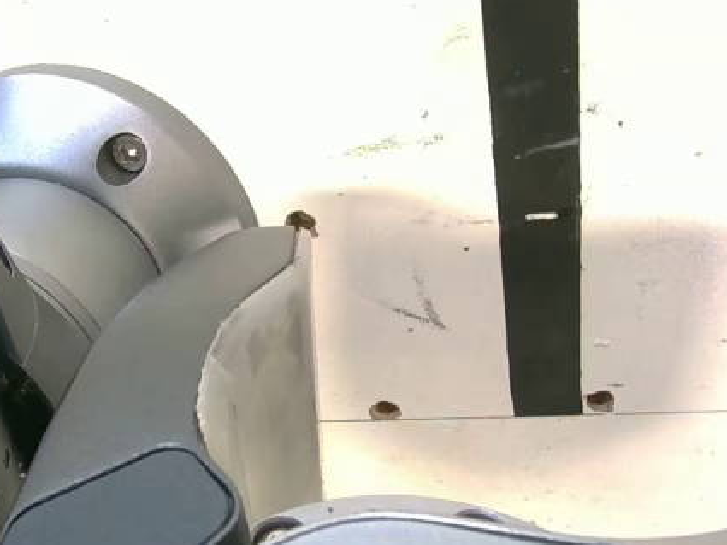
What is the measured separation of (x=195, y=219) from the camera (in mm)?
172

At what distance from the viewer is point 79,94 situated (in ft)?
0.525

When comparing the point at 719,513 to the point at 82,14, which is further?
the point at 719,513

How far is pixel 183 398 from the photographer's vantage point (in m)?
0.078

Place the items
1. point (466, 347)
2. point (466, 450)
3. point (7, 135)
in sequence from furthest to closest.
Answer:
point (466, 450) > point (466, 347) > point (7, 135)

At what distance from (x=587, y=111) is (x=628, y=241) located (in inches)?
1.48

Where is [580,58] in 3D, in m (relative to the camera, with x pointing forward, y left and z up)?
(0.157, -0.049, 0.048)

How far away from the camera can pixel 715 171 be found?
168mm

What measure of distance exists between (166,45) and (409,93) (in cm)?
6.1

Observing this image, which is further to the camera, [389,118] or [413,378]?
[413,378]

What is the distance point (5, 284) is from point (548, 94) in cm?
12.5

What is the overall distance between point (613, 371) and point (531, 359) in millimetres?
24

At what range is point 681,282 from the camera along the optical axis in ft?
0.605

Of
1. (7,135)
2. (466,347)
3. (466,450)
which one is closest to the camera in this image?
(7,135)

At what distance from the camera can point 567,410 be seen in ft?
0.693

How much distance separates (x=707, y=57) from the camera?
0.155m

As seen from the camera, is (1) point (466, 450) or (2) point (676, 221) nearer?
(2) point (676, 221)

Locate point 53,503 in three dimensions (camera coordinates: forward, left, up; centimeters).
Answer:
(6.7, 3.3, -2.5)

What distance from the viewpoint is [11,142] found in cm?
15.8

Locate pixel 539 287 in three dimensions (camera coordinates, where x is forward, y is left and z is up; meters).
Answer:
(0.189, -0.048, -0.004)

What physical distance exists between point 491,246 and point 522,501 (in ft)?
0.335

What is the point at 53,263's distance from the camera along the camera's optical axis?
0.459ft

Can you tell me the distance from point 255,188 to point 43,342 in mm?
77
